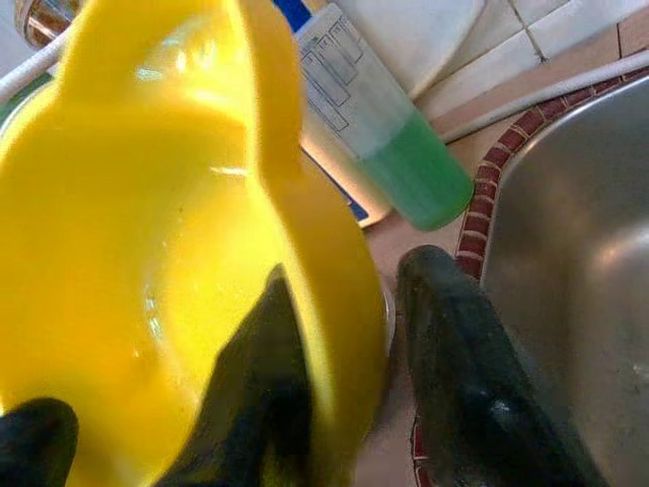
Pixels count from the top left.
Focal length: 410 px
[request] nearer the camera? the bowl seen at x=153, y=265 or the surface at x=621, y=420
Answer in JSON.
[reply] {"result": "bowl seen at x=153, y=265"}
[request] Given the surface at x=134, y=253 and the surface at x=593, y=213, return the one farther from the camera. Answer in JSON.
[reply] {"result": "surface at x=593, y=213"}
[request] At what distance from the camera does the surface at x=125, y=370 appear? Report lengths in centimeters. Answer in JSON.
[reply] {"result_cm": 14.5}
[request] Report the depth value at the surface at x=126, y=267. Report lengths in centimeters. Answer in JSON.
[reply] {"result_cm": 14.2}
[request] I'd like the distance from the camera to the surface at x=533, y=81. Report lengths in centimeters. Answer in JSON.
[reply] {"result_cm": 35.4}
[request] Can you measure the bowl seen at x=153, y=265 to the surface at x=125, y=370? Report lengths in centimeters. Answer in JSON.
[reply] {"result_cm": 3.9}
